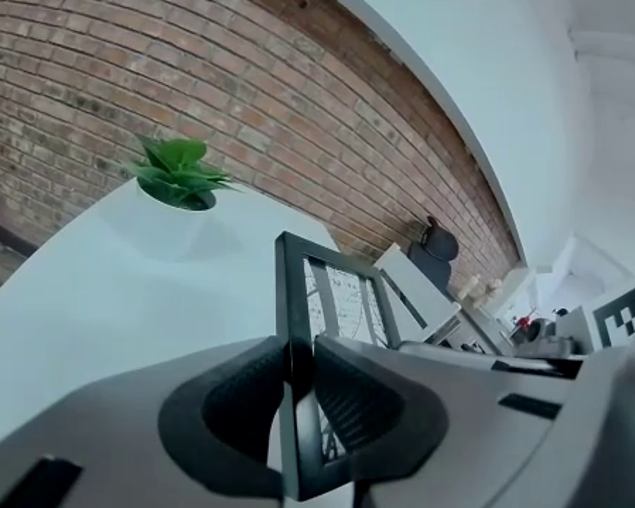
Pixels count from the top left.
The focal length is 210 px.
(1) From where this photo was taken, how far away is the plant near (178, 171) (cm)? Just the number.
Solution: 19.5
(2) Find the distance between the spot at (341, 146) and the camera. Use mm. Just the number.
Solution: 728
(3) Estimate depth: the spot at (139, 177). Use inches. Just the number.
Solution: 7.2
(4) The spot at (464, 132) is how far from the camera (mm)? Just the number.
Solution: 751
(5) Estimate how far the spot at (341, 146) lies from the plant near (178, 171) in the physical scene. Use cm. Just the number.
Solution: 66.2
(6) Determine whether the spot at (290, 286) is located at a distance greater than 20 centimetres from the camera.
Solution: No
